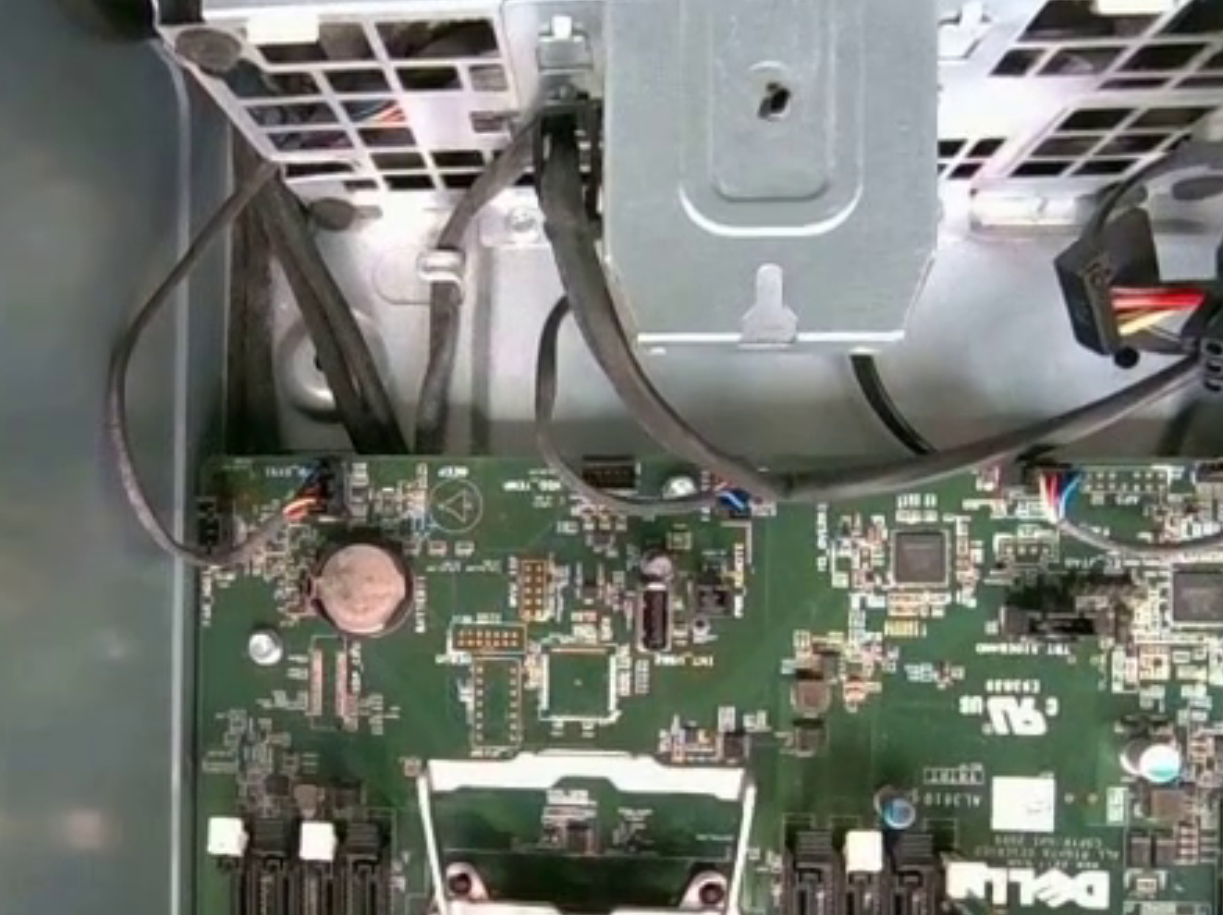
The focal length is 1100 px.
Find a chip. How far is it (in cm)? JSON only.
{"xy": [922, 550], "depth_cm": 23.6}
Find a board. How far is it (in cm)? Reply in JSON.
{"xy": [866, 652], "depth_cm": 23.8}
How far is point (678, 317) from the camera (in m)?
0.162
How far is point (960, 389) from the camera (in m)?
0.249
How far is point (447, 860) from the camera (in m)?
0.247
